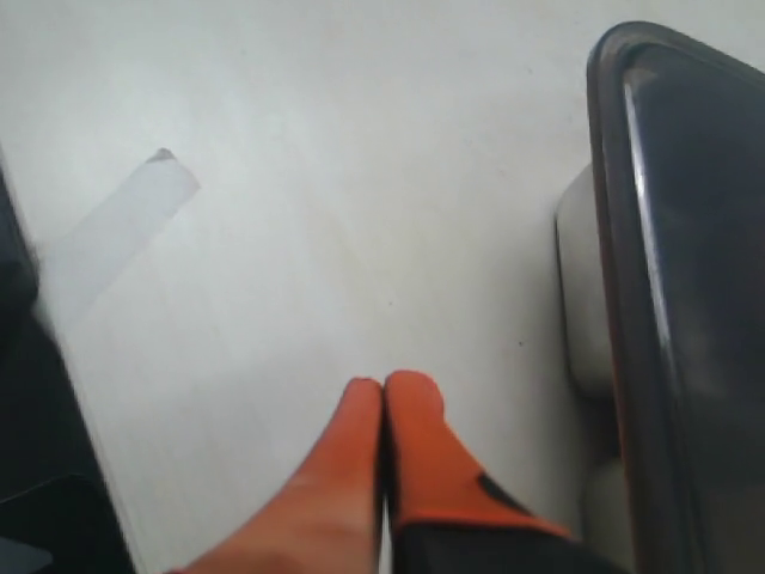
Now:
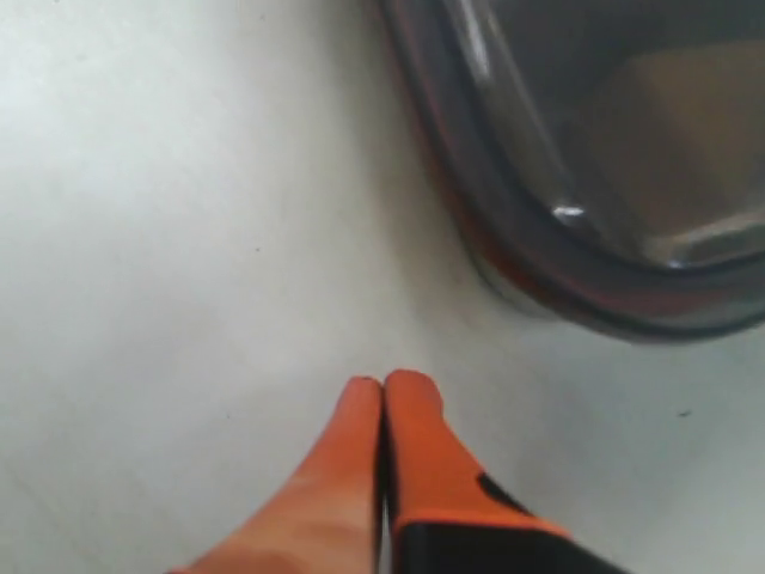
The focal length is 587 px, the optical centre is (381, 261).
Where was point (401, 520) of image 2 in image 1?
on the gripper
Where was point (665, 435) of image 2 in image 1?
out of view
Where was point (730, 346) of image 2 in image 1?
out of view
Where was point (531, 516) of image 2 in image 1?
on the gripper
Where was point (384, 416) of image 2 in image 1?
on the gripper
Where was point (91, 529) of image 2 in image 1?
out of view
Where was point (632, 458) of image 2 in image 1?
out of view
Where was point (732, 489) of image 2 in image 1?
out of view
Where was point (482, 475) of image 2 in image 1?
on the gripper
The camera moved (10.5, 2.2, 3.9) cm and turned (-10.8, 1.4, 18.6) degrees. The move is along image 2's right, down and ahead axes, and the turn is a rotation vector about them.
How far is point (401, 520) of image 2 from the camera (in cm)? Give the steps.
Same point in image 1: it moves with the camera, so can't triangulate
Estimated depth ≈ 7.0 cm
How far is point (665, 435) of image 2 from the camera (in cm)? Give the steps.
Same point in image 1: out of view, so can't triangulate
Estimated depth ≈ 17.2 cm
